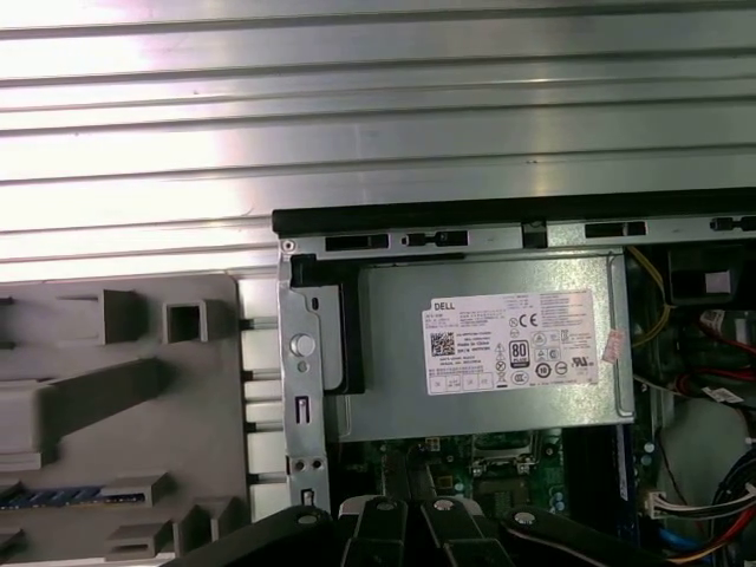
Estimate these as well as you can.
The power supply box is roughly 3.1 inches across.
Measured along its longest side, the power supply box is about 4.5 inches.
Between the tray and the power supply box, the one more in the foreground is the power supply box.
